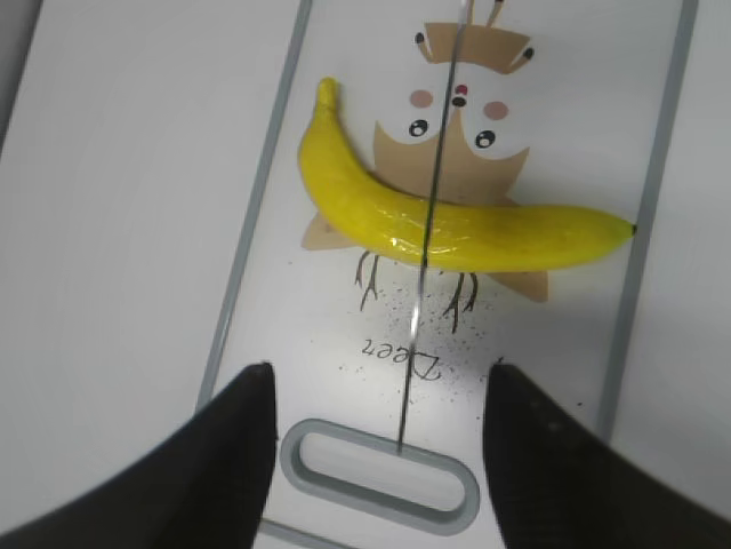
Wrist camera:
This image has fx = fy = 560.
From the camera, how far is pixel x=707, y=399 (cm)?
29.0

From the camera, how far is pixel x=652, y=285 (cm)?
29.9

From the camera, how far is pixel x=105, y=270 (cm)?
35.6

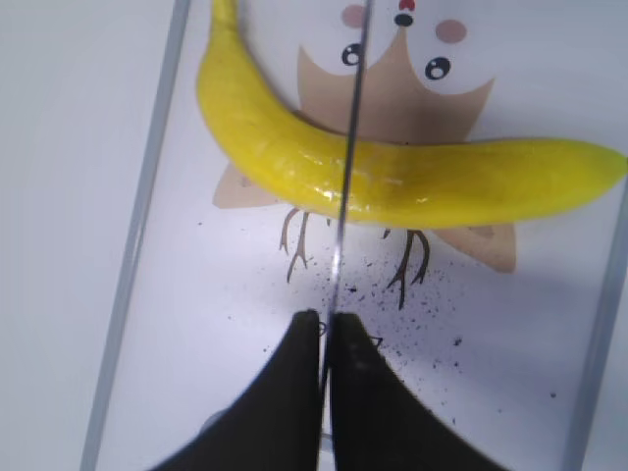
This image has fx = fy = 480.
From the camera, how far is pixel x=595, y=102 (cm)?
21.2

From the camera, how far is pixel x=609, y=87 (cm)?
21.1

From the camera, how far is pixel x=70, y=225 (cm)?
25.2

